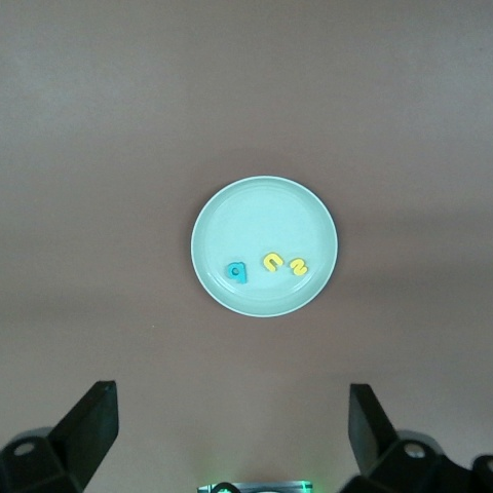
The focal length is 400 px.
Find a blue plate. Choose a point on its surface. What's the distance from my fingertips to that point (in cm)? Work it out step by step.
Where the fingertips would meet: pixel (237, 392), depth ≈ 16.4 cm
Blue plate: pixel (262, 216), depth ≈ 54.9 cm
Forward = object depth − fingertip depth = 54.9 − 16.4 = 38.5 cm
Right of the fingertips ≈ 0.9 cm
Down from the fingertips ≈ -10.4 cm
Distance = √(forward² + right² + down²) = √(38.5² + 0.9² + (-10.4)²) = 39.9 cm
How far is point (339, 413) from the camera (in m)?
0.644
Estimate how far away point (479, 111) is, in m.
0.524
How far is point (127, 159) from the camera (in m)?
0.525
